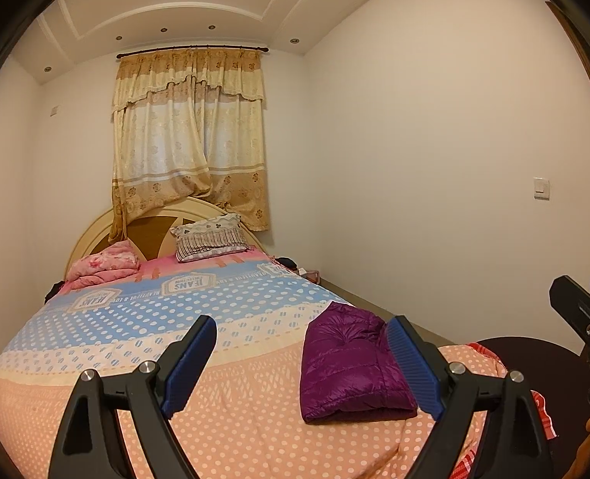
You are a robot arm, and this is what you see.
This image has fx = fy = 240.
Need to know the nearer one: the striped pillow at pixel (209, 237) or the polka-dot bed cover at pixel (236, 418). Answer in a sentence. The polka-dot bed cover is nearer the lens.
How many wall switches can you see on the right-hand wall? Just one.
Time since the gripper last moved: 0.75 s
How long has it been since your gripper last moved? 0.75 seconds.
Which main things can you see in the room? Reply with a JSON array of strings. ["bed", "headboard", "pillow", "folded pink bedding", "purple quilted item", "curtains", "curtain rod", "light switch"]
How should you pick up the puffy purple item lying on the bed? Pinch a thick fold of the soft fabric gently and lift slowly so it doesn't snag or slip.
